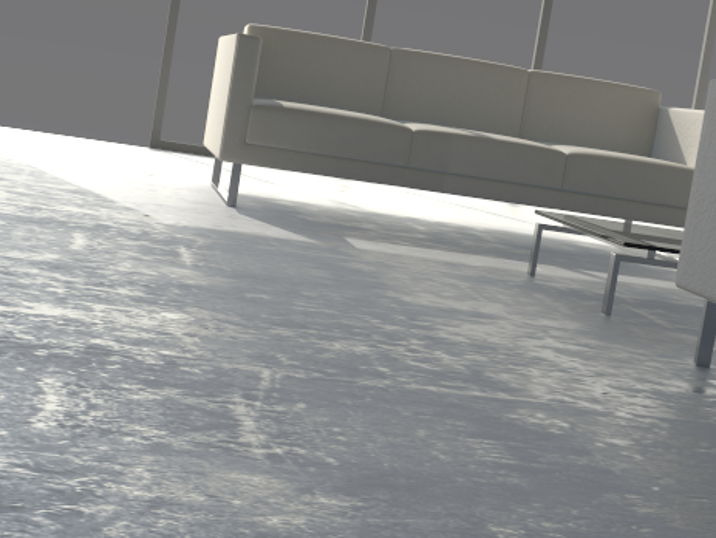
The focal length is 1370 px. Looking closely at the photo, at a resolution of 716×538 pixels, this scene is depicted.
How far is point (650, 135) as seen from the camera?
18.2ft

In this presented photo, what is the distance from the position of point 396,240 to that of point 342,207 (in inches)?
37.1

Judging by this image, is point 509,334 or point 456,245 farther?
point 456,245

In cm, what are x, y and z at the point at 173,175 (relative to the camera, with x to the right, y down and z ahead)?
(-76, -39, 565)

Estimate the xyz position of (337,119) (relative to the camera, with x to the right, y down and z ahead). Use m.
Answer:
(-0.07, -0.51, 4.71)

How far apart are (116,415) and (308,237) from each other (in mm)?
2406

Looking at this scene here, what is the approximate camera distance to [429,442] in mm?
1867

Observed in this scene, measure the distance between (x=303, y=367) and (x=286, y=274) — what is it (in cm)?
105

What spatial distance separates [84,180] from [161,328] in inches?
102

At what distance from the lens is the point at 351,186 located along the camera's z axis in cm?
669

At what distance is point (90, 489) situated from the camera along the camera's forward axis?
4.73 ft

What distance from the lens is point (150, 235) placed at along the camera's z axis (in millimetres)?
3585

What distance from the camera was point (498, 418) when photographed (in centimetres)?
209

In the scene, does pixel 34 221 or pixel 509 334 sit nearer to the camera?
pixel 509 334

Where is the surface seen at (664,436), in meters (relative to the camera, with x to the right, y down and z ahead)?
(0.47, 0.26, 2.14)

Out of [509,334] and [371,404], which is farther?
[509,334]

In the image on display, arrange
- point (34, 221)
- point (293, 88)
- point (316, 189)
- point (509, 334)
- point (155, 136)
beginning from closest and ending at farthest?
point (509, 334)
point (34, 221)
point (293, 88)
point (316, 189)
point (155, 136)

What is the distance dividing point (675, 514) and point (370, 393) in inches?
22.1

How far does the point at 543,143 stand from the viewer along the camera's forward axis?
5273 mm

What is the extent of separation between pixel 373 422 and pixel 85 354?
0.46 metres

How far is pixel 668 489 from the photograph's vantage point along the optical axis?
1826 millimetres

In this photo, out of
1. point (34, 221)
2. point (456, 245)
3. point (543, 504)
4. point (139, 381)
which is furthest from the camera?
point (456, 245)

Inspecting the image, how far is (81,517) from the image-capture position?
1.35 m
